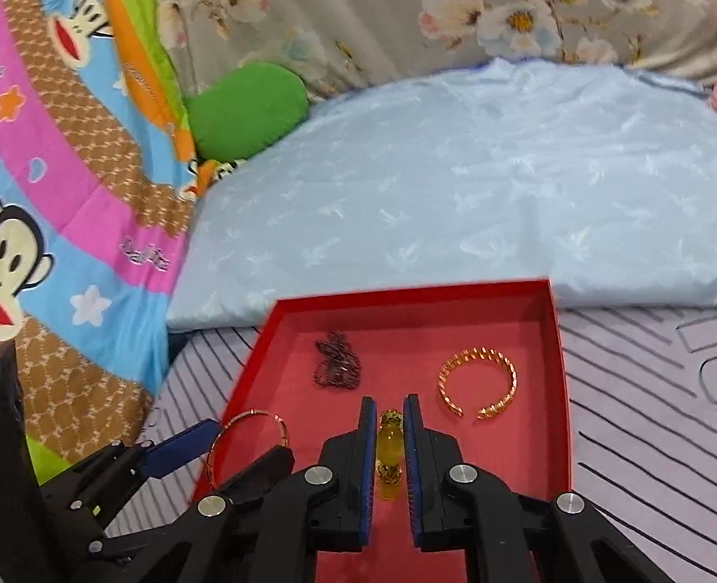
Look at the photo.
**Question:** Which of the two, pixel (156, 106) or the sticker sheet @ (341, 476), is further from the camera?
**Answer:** The camera can't see the sticker sheet from here.

**Question:** Of the two, pixel (227, 291) and the striped lilac sheet @ (669, 422), which one is farther back?
**Answer:** Pixel (227, 291)

